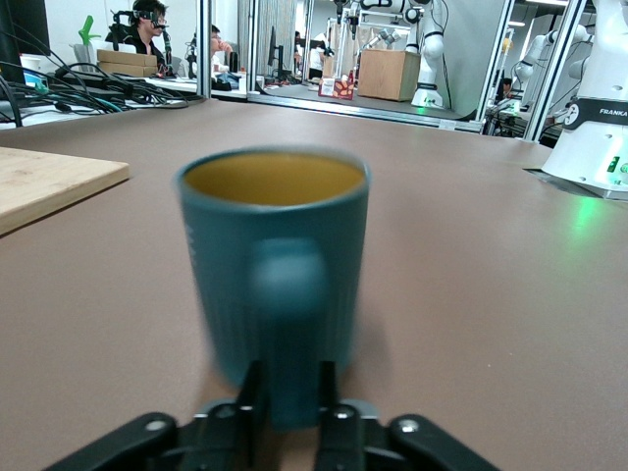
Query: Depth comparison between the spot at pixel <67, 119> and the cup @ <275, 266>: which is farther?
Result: The spot at pixel <67, 119>, by depth.
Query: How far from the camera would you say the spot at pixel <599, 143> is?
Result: Close to 634 millimetres.
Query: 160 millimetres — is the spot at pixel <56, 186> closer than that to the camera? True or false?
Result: false
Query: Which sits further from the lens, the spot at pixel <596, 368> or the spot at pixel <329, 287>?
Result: That's the spot at pixel <596, 368>.
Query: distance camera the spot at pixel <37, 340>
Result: Its depth is about 188 millimetres.
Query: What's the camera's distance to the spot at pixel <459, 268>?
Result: 317 millimetres.
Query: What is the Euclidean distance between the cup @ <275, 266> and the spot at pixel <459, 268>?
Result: About 237 millimetres.
